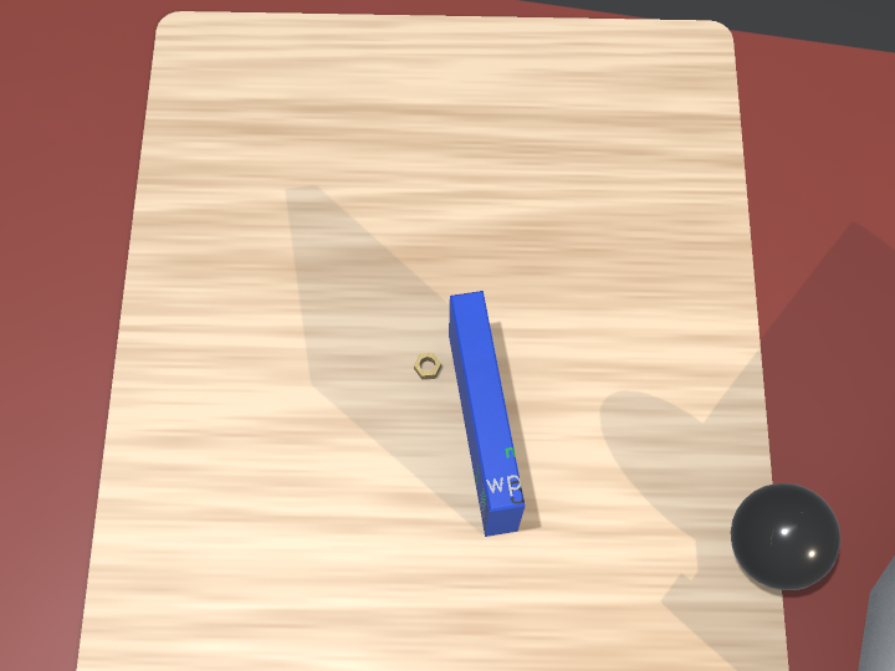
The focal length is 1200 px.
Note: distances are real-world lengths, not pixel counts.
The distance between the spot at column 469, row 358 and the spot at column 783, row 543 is 13.2 cm.
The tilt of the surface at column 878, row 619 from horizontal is 74°.
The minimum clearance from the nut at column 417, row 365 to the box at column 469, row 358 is 0.5 cm.
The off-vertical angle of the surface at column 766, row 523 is 55°.
